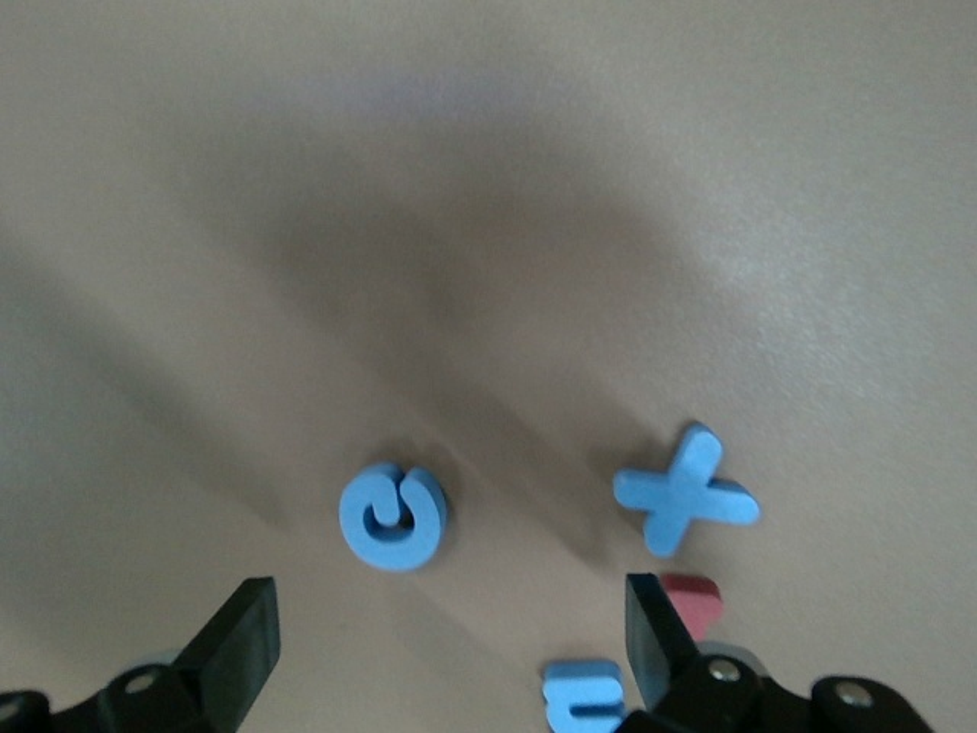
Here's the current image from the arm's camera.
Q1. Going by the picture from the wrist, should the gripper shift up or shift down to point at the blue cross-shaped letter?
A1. Needs to go up.

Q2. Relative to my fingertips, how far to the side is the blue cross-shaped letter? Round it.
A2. Just about 0.06 meters right.

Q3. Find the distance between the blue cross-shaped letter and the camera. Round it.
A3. The camera is 0.16 meters from the blue cross-shaped letter.

